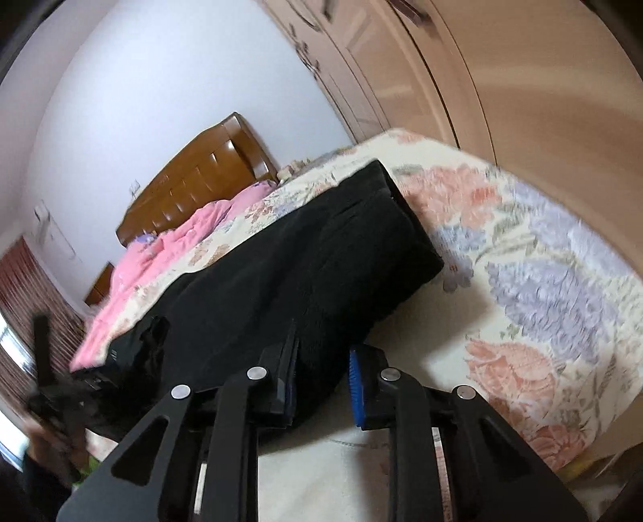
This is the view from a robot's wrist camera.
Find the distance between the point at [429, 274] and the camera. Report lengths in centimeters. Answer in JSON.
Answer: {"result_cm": 12.3}
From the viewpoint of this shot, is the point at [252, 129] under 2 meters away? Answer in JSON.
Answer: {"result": true}
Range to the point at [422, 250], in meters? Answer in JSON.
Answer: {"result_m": 0.115}
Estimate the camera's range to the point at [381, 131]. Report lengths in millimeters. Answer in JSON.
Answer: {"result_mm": 628}
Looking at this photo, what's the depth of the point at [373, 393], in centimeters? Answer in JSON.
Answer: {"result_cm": 7.1}
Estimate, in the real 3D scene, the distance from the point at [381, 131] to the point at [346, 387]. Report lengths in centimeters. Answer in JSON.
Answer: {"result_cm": 69.7}
